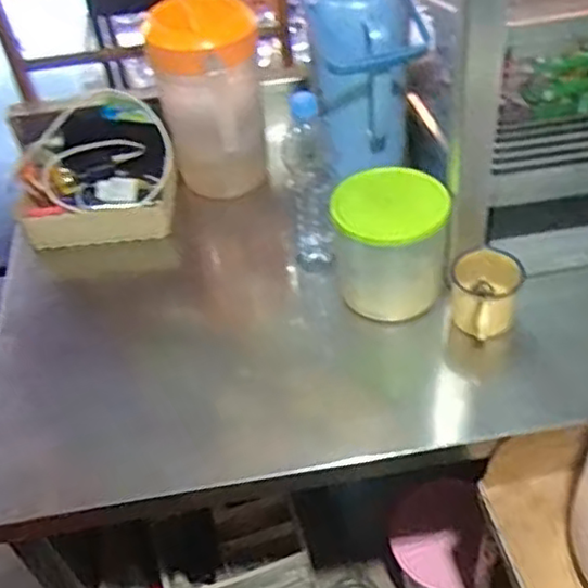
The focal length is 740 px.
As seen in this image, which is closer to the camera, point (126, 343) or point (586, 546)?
point (586, 546)

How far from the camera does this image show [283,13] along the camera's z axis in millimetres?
1223

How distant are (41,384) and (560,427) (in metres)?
0.801

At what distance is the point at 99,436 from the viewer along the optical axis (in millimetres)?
1311

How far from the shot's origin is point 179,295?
50.14 inches

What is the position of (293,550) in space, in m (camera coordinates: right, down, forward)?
(-0.001, 0.440, 1.254)

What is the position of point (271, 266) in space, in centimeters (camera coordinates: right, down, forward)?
(-3.8, -4.7, 127.8)

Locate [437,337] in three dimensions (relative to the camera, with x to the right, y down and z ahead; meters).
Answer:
(0.193, 0.059, 0.987)

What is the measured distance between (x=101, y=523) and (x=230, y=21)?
26.16 inches

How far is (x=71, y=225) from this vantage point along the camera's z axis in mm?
1101

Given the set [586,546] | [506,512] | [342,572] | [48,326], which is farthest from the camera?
[342,572]

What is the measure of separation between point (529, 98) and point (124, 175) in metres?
0.624

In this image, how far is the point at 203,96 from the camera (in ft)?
3.525

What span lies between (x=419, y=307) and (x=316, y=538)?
0.604 m

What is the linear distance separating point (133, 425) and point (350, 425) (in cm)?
38.0

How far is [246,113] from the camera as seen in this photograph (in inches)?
42.77

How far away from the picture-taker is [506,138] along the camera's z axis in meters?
0.945

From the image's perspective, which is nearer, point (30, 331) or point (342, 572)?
point (30, 331)

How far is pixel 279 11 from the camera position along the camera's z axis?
122.1 cm

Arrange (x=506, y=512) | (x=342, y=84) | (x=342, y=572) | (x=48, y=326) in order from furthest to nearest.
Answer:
(x=342, y=572) → (x=48, y=326) → (x=342, y=84) → (x=506, y=512)

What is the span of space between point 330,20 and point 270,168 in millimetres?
339

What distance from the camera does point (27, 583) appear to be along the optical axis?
1.771 m

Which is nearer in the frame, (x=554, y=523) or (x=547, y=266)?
(x=554, y=523)
